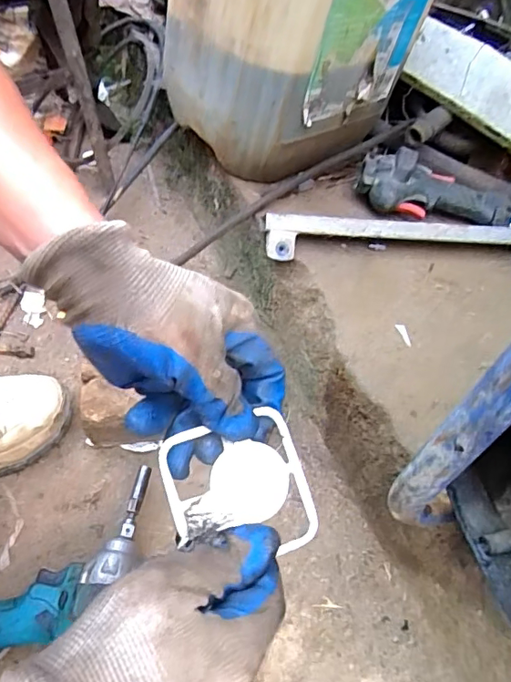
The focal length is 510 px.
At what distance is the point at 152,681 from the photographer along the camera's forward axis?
0.20m

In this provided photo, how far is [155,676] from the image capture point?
0.20 metres

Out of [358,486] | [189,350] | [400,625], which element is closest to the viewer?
[189,350]

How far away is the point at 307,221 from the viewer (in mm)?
557

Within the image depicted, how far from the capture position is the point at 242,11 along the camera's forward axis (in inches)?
19.47

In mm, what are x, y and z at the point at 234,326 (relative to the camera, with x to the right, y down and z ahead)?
(-11, -7, 259)

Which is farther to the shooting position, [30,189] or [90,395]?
[90,395]

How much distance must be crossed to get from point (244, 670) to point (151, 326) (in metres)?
0.15

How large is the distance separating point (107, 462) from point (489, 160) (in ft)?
2.02

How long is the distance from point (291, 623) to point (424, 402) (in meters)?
0.23

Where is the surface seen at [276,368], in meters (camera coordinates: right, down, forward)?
(0.011, 0.015, 0.274)

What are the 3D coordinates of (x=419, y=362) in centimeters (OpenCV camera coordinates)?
(15.9, 2.2, 50.2)

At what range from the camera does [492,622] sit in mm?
383

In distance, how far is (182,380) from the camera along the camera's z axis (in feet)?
0.78

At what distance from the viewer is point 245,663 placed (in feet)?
0.69

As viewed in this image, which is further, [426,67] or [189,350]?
[426,67]

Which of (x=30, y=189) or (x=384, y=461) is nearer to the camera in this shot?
(x=30, y=189)

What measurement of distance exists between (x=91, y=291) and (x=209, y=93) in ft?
1.46

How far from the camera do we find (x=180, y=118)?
0.66 metres

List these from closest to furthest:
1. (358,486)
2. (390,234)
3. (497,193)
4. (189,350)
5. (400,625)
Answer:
(189,350) < (400,625) < (358,486) < (390,234) < (497,193)

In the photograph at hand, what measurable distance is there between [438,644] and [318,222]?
41.7 cm

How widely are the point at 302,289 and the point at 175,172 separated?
0.42 metres

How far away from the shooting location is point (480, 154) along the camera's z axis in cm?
69.1
